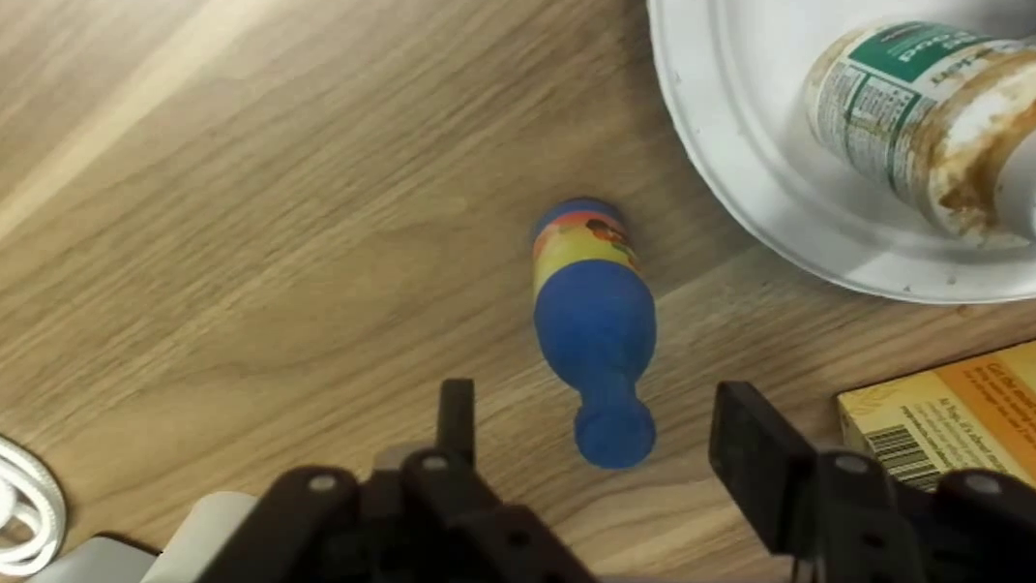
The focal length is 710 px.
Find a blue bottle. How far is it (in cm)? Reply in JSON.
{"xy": [593, 323], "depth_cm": 17.5}
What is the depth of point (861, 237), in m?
0.219
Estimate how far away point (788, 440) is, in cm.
13.3
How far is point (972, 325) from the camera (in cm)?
25.2
